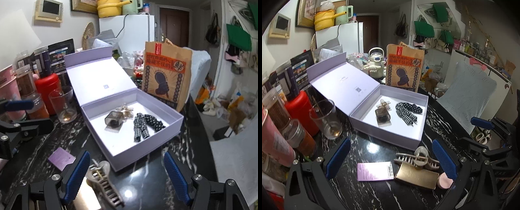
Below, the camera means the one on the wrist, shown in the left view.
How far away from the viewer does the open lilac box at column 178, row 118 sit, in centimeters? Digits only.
33.8
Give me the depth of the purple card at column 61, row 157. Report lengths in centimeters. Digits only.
25.7
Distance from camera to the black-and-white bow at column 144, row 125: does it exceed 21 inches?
no
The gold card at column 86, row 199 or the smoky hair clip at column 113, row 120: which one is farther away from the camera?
smoky hair clip
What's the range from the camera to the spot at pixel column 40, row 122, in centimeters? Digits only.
11.1
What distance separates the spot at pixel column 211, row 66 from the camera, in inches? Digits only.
73.2
